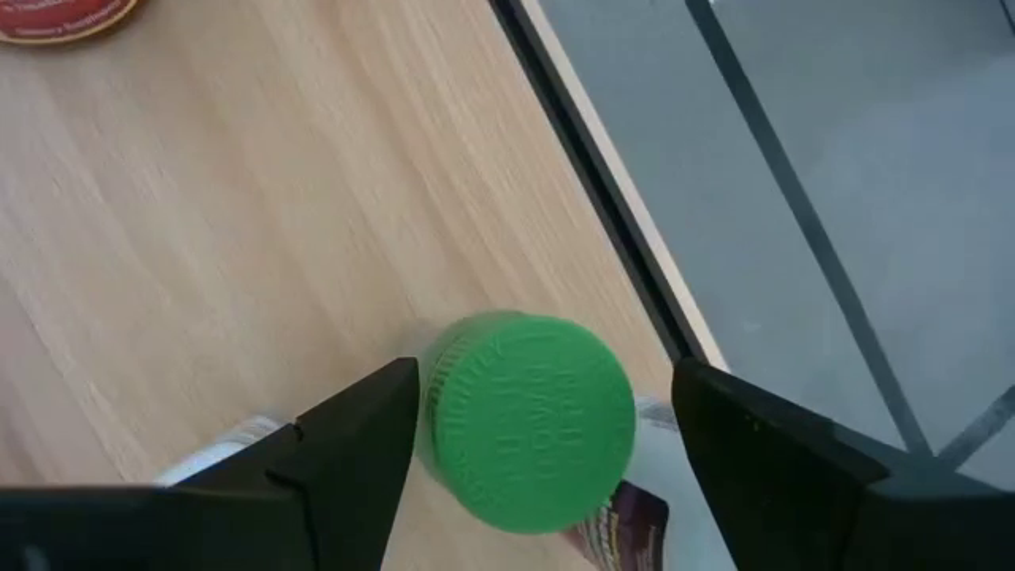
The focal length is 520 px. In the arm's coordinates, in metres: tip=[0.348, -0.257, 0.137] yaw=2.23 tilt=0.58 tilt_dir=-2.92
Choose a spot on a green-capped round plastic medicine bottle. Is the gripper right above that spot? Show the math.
Green-capped round plastic medicine bottle: at (533, 416)
Where the gripper would land: (554, 376)
Offset right in the picture ≈ -0.008 m
Offset up in the picture ≈ -0.007 m
Picture right, in the arm's axes = (cos(yaw), sin(yaw)) = (cos(2.23), sin(2.23)) = (-0.612, 0.790)
Picture up, in the arm's axes = (-sin(yaw), cos(yaw)) = (-0.790, -0.612)
Move = offset right × picture right + offset up × picture up = -0.008 × (-0.612, 0.790) + (-0.007) × (-0.790, -0.612) = (0.010, -0.002) m
Goal = tip + move = (0.348, -0.257) + (0.010, -0.002) = (0.358, -0.259) m
Distance to move = √(0.010² + (-0.002)²) = 0.010 m
Lined up (within 0.02 m)? 0.010 < 0.02, so yes
